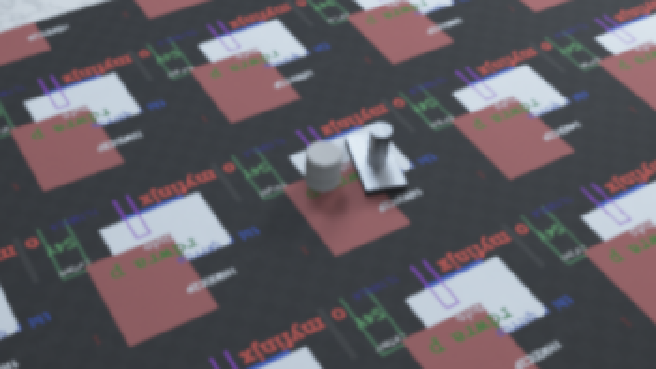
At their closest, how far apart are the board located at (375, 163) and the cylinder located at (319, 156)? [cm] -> About 1.4 centimetres.
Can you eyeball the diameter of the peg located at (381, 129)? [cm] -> About 1.7 centimetres.
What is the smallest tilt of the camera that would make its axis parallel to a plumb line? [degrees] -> About 44 deg.
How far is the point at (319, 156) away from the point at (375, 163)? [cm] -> About 5.0 centimetres.
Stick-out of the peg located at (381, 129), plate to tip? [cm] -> About 3.5 centimetres.
